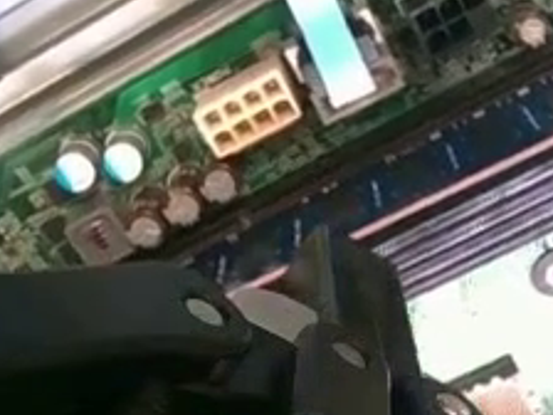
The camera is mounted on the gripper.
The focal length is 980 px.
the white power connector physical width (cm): 1.4
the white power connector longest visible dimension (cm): 2.0
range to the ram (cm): 16.8
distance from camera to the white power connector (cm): 18.1
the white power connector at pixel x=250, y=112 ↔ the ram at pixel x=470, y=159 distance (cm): 4.2
